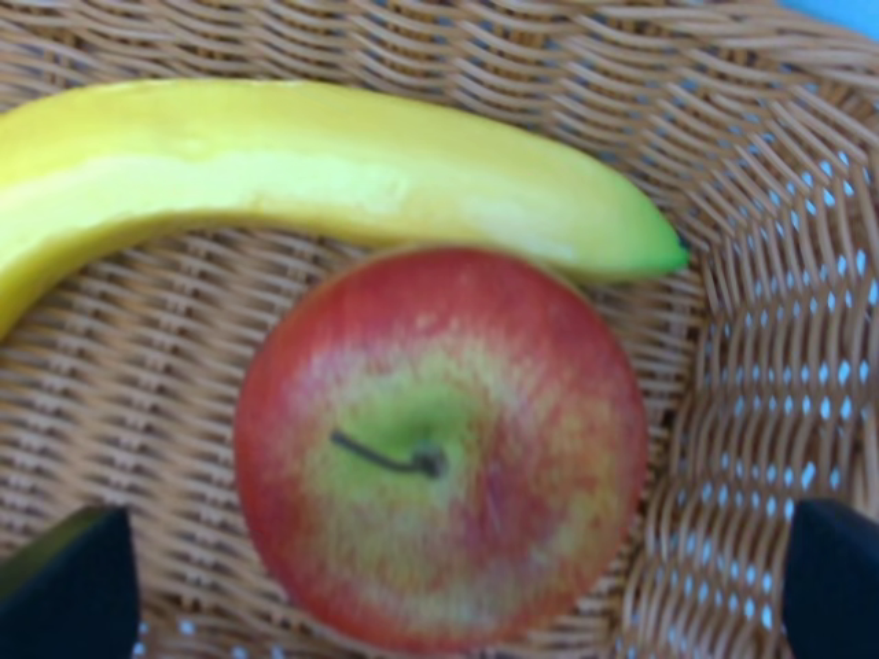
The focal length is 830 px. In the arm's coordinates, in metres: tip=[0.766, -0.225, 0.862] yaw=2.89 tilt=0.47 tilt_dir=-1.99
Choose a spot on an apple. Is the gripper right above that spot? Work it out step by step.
Apple: pixel (441, 419)
Spot straight below the gripper: (441, 518)
Offset right in the image: about 0.000 m
Offset up in the image: about 0.016 m
Image right, in the arm's axes = (cos(yaw), sin(yaw)) = (cos(2.89), sin(2.89)) = (-0.969, 0.249)
Image up, in the arm's axes = (-sin(yaw), cos(yaw)) = (-0.249, -0.969)
Move = offset right * image right + offset up * image up = 0.000 * (-0.969, 0.249) + 0.016 * (-0.249, -0.969) = (-0.004, -0.016) m
New position = tip + move = (0.766, -0.225) + (-0.004, -0.016) = (0.762, -0.241) m
Length of the move = sqrt((-0.004)^2 + (-0.016)^2) = 0.016 m
Lined up (within 0.02 m)? 0.016 < 0.02, so yes
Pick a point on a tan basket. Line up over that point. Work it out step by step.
Tan basket: pixel (734, 109)
Spot straight below the gripper: (441, 518)
Offset right in the image: about 0.068 m
Offset up in the image: about 0.084 m
Image right, in the arm's axes = (cos(yaw), sin(yaw)) = (cos(2.89), sin(2.89)) = (-0.969, 0.249)
Image up, in the arm's axes = (-sin(yaw), cos(yaw)) = (-0.249, -0.969)
Move = offset right * image right + offset up * image up = 0.068 * (-0.969, 0.249) + 0.084 * (-0.249, -0.969) = (-0.087, -0.064) m
New position = tip + move = (0.766, -0.225) + (-0.087, -0.064) = (0.679, -0.289) m
Length of the move = sqrt((-0.087)^2 + (-0.064)^2) = 0.108 m
Lined up to begin with (within 0.02 m)? 0.108 >= 0.02, so no
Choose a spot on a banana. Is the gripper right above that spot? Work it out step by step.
Banana: pixel (117, 165)
Spot straight below the gripper: (441, 518)
Offset right in the image: about -0.064 m
Offset up in the image: about 0.068 m
Image right, in the arm's axes = (cos(yaw), sin(yaw)) = (cos(2.89), sin(2.89)) = (-0.969, 0.249)
Image up, in the arm's axes = (-sin(yaw), cos(yaw)) = (-0.249, -0.969)
Move = offset right * image right + offset up * image up = -0.064 * (-0.969, 0.249) + 0.068 * (-0.249, -0.969) = (0.045, -0.082) m
New position = tip + move = (0.766, -0.225) + (0.045, -0.082) = (0.811, -0.307) m
Length of the move = sqrt(0.045^2 + (-0.082)^2) = 0.094 m
Lined up (within 0.02 m)? 0.094 >= 0.02, so no
